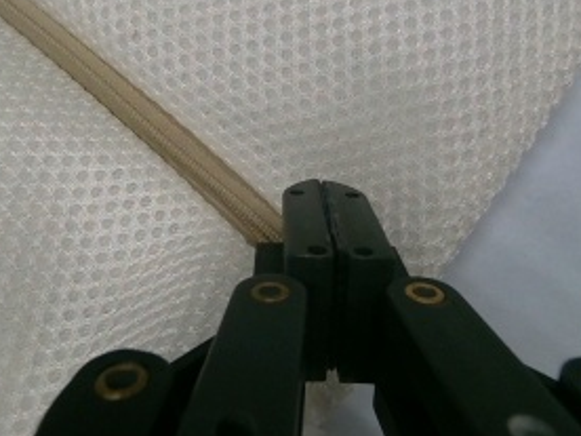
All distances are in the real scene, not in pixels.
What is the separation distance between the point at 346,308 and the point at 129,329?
5.1 cm

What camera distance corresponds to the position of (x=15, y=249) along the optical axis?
103 millimetres

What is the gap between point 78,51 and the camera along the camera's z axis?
0.411ft

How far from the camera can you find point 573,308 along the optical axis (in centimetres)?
11.2

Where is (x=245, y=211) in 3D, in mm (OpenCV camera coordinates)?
(-11, -2, 106)

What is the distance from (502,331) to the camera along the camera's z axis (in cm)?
11.3

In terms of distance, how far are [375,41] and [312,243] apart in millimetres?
59

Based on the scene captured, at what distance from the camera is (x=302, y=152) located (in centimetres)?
10.8

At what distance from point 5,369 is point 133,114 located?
0.215 feet

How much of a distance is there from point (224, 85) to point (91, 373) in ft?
0.256

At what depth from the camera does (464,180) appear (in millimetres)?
104

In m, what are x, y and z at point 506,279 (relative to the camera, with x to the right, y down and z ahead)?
(0.053, 0.015, 0.115)

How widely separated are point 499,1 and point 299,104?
55 mm

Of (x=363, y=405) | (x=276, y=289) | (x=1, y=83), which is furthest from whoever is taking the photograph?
(x=1, y=83)

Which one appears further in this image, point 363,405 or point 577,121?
point 577,121

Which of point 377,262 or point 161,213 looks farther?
point 161,213

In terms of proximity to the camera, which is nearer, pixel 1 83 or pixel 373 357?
pixel 373 357

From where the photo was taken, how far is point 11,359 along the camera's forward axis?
3.70 inches

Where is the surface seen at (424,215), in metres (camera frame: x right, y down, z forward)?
(0.030, -0.001, 0.103)

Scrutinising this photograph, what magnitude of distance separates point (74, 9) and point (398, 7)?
0.090 meters

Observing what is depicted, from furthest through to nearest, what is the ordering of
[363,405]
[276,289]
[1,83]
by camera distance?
[1,83]
[363,405]
[276,289]

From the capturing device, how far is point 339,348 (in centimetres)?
7.8

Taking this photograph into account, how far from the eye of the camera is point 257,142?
11.1 centimetres
